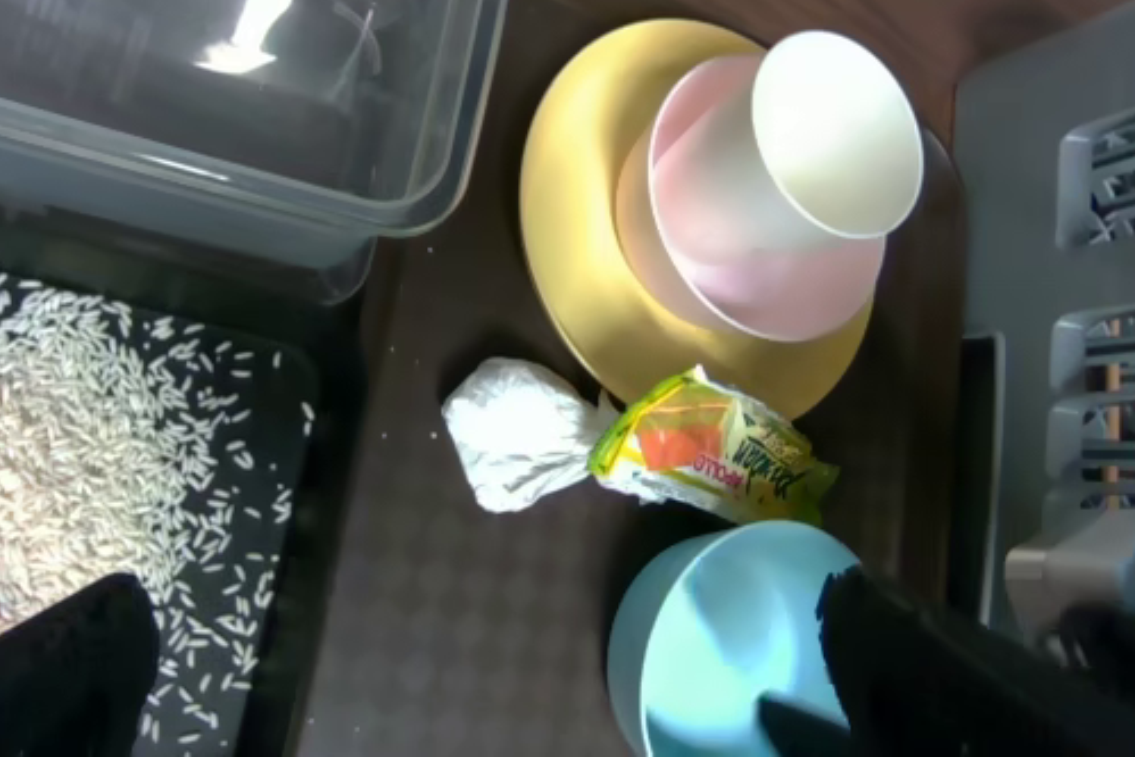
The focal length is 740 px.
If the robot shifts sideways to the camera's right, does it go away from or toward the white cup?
toward
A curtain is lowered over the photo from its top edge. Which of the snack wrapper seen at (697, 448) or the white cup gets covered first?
the white cup
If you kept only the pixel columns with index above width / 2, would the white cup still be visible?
yes
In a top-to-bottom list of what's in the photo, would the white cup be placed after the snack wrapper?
no
